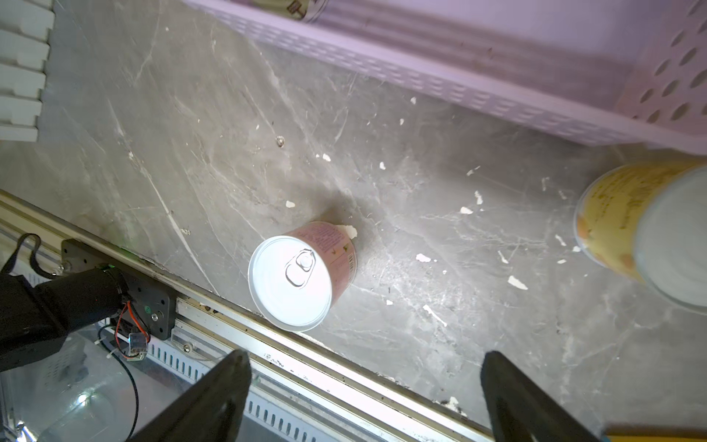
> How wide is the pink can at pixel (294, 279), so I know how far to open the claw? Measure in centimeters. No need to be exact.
Around 7 centimeters across.
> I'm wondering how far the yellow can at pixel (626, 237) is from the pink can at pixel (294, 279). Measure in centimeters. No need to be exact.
Close to 21 centimeters.
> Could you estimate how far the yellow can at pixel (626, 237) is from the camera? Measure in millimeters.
I'd say 139 millimeters.
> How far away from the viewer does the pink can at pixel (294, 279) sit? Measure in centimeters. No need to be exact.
Around 20 centimeters.
